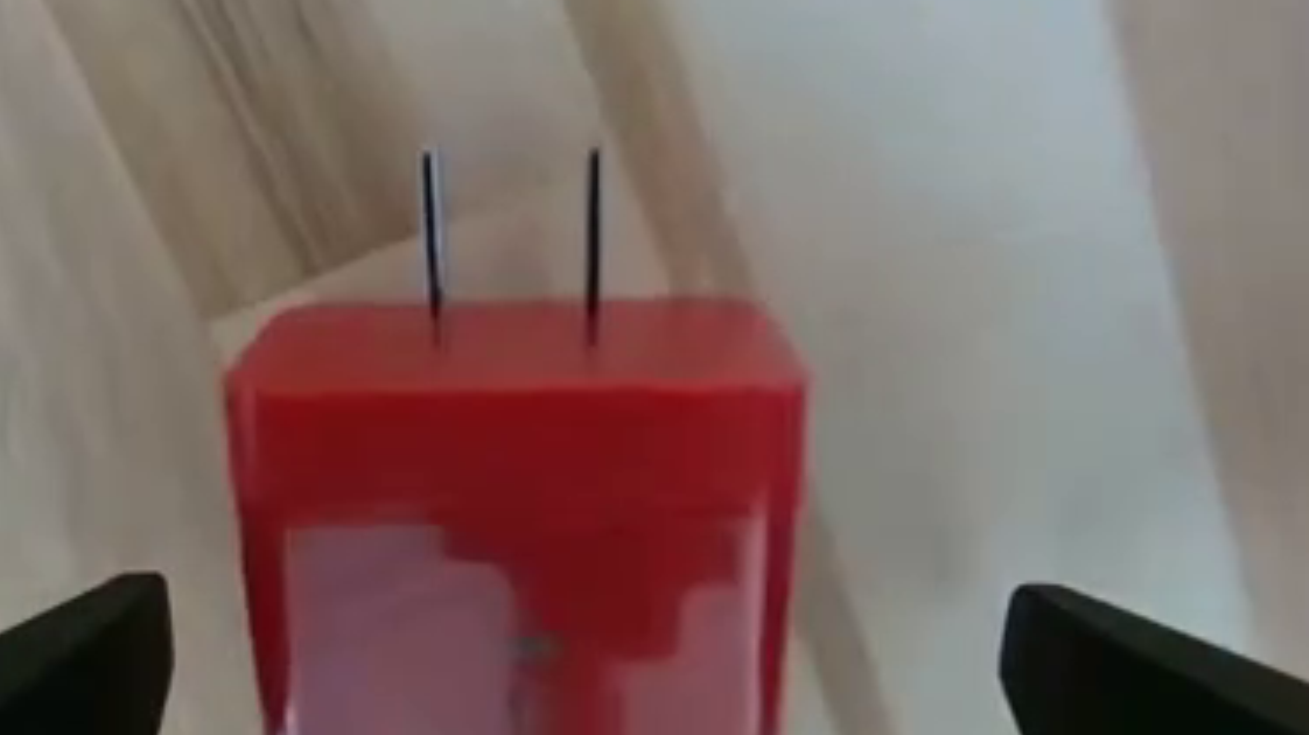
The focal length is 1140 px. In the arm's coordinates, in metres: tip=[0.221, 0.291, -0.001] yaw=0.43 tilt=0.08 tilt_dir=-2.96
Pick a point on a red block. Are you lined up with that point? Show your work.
Red block: pixel (519, 628)
Spot straight below the gripper: (597, 624)
Error right in the picture ≈ -0.006 m
Error up in the picture ≈ 0.011 m
Picture right, in the arm's axes = (cos(yaw), sin(yaw)) = (cos(0.43), sin(0.43)) = (0.909, 0.417)
Picture up, in the arm's axes = (-sin(yaw), cos(yaw)) = (-0.417, 0.909)
Move = error right × picture right + error up × picture up = -0.006 × (0.909, 0.417) + 0.011 × (-0.417, 0.909) = (-0.010, 0.007) m
Target = tip + move = (0.221, 0.291) + (-0.010, 0.007) = (0.211, 0.298) m
Distance to move = √((-0.010)² + 0.007²) = 0.012 m
Lined up (within 0.02 m)? 0.012 < 0.02, so yes
